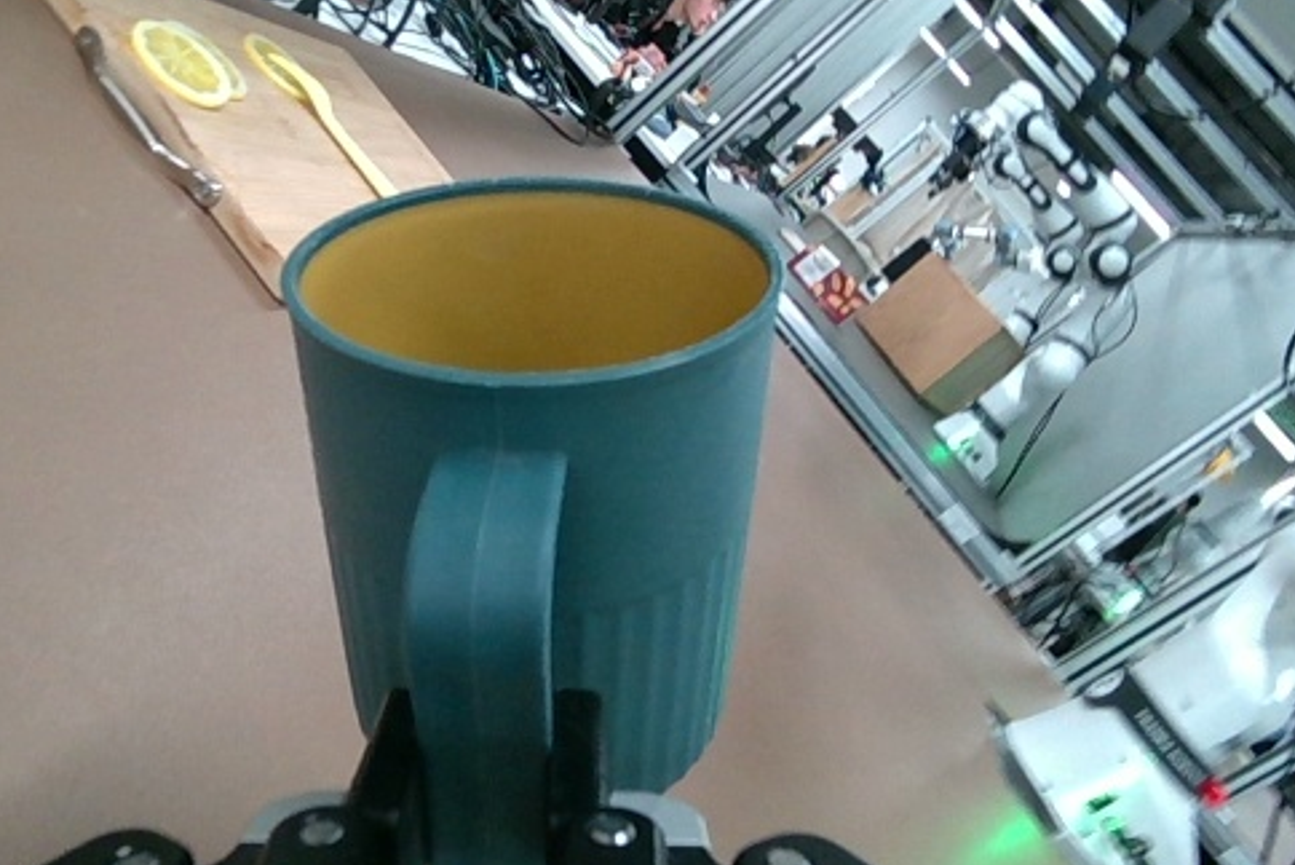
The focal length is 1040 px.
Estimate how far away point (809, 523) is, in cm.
105.9
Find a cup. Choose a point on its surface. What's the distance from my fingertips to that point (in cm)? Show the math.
Where the fingertips would meet: pixel (489, 749), depth ≈ 16.4 cm
Cup: pixel (608, 397), depth ≈ 12.9 cm
Ahead = object depth − fingertip depth = 12.9 − 16.4 = -3.5 cm
Right of the fingertips ≈ 1.7 cm
Down from the fingertips ≈ -5.7 cm
Total distance = √(ahead² + right² + down²) = √((-3.5)² + 1.7² + (-5.7)²) = 6.9 cm
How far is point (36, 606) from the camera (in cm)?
28.8
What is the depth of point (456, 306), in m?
0.20
